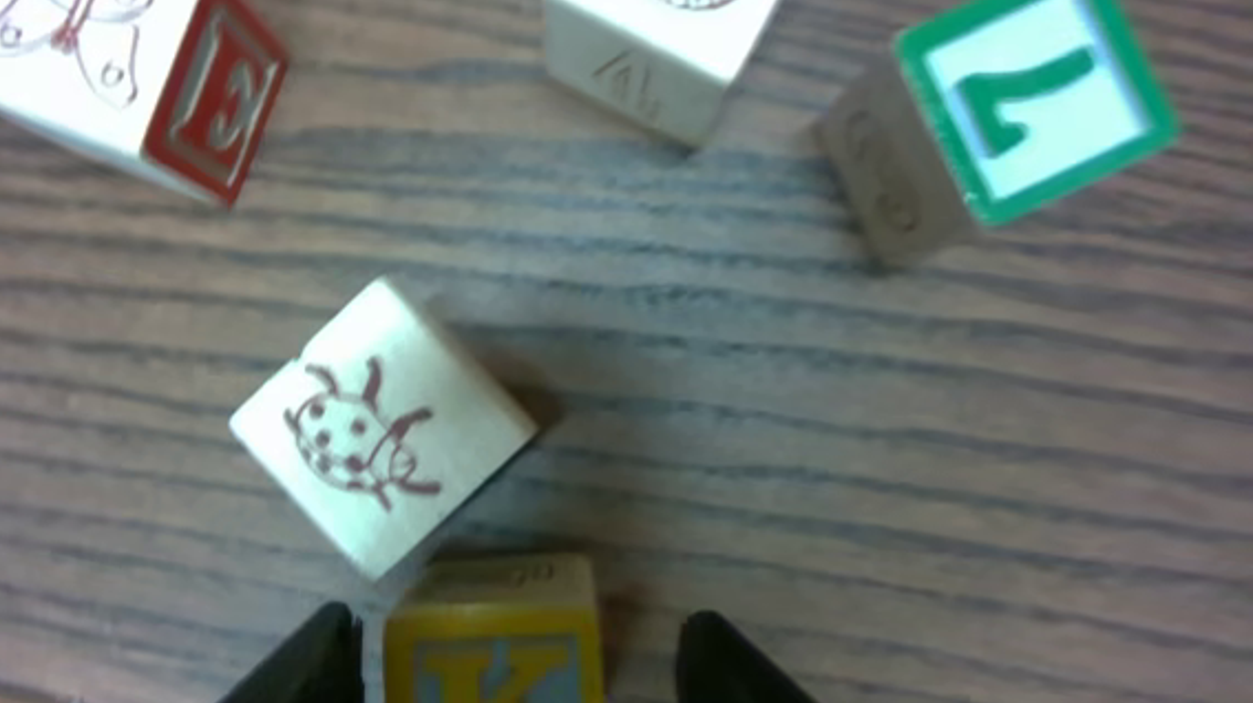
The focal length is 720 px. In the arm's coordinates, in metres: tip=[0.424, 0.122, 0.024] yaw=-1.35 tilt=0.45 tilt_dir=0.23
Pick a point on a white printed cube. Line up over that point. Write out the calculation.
White printed cube: pixel (381, 427)
Going straight down, the gripper lands at: (537, 644)
Offset right in the image ≈ -0.021 m
Offset up in the image ≈ 0.029 m
Image right, in the arm's axes = (cos(yaw), sin(yaw)) = (cos(-1.35), sin(-1.35)) = (0.219, -0.976)
Image up, in the arm's axes = (-sin(yaw), cos(yaw)) = (0.976, 0.219)
Move = offset right · image right + offset up · image up = -0.021 · (0.219, -0.976) + 0.029 · (0.976, 0.219) = (0.024, 0.027) m
Goal = tip + move = (0.424, 0.122) + (0.024, 0.027) = (0.448, 0.149) m
Length of the move = √(0.024² + 0.027²) = 0.036 m
Lined up before the move (within 0.02 m)? 0.036 ≥ 0.02, so no
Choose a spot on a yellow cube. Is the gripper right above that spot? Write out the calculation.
Yellow cube: pixel (493, 668)
Going straight down, the gripper lands at: (537, 644)
Offset right in the image ≈ -0.006 m
Offset up in the image ≈ -0.002 m
Image right, in the arm's axes = (cos(yaw), sin(yaw)) = (cos(-1.35), sin(-1.35)) = (0.219, -0.976)
Image up, in the arm's axes = (-sin(yaw), cos(yaw)) = (0.976, 0.219)
Move = offset right · image right + offset up · image up = -0.006 · (0.219, -0.976) + (-0.002) · (0.976, 0.219) = (-0.003, 0.005) m
Goal = tip + move = (0.424, 0.122) + (-0.003, 0.005) = (0.421, 0.127) m
Length of the move = √((-0.003)² + 0.005²) = 0.006 m
Lined up (within 0.02 m)? 0.006 < 0.02, so yes
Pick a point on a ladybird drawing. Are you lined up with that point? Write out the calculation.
Ladybird drawing: pixel (71, 21)
Going straight down, the gripper lands at: (537, 644)
Offset right in the image ≈ -0.066 m
Offset up in the image ≈ 0.086 m
Image right, in the arm's axes = (cos(yaw), sin(yaw)) = (cos(-1.35), sin(-1.35)) = (0.219, -0.976)
Image up, in the arm's axes = (-sin(yaw), cos(yaw)) = (0.976, 0.219)
Move = offset right · image right + offset up · image up = -0.066 · (0.219, -0.976) + 0.086 · (0.976, 0.219) = (0.069, 0.083) m
Goal = tip + move = (0.424, 0.122) + (0.069, 0.083) = (0.493, 0.205) m
Length of the move = √(0.069² + 0.083²) = 0.108 m
Lined up (within 0.02 m)? 0.108 ≥ 0.02, so no
